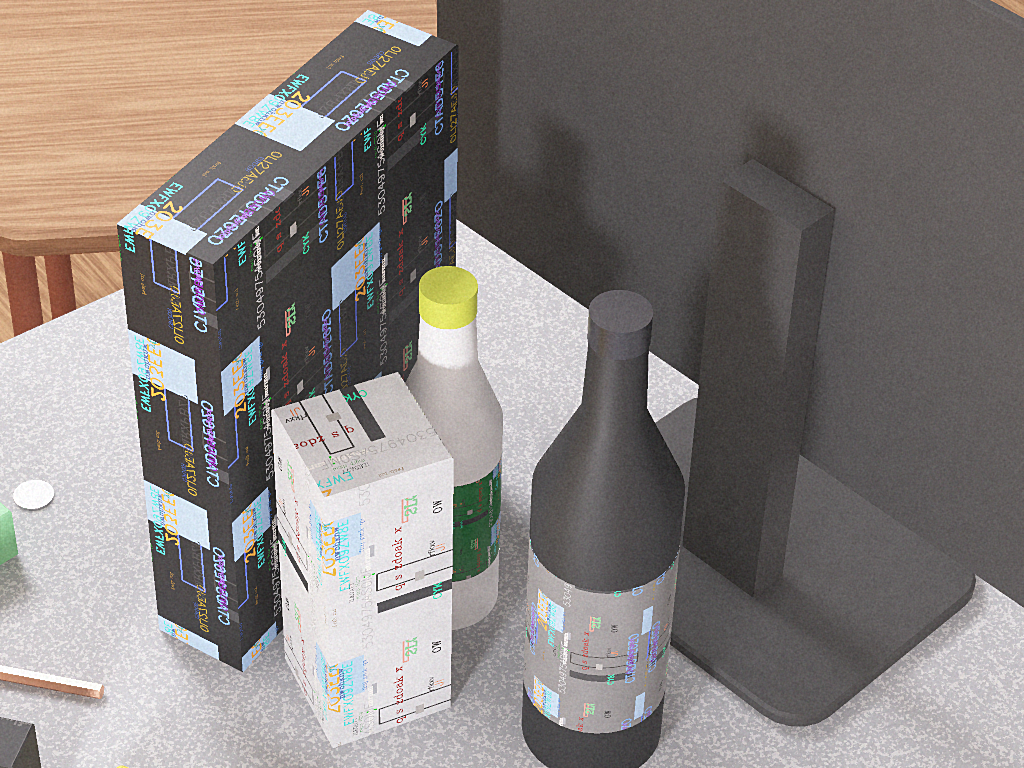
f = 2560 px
Give me the range from the camera to the box at column 365, row 556. Answer in metres. Format: JSON

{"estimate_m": 1.29}

What is the depth value of point column 581, row 282? Answer in metres. Format: JSON

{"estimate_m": 1.47}

Tell me the distance from the viewpoint to the coin at column 33, row 495. Answer in metres. Format: JSON

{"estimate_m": 1.51}

Along the viewing direction, how far away is point column 299, row 648? Answer in metres. Format: JSON

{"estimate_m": 1.38}

Distance of the bottle at column 603, row 560 from the lens? Answer in metres. Format: JSON

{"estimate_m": 1.25}

